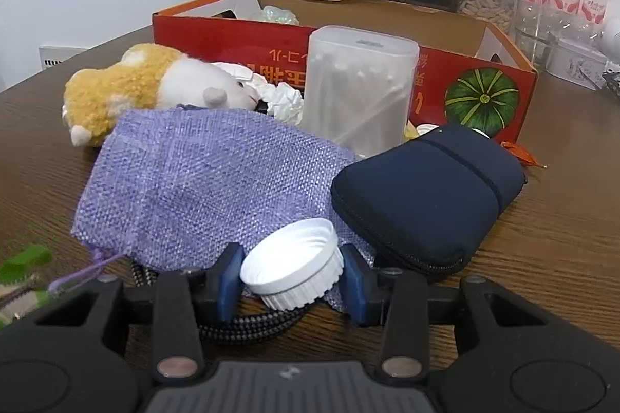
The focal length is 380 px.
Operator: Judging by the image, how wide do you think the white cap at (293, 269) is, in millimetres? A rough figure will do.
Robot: 34mm.
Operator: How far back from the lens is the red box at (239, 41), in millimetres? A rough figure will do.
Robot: 299mm.
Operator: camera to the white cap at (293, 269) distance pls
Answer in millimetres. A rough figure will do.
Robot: 118mm.
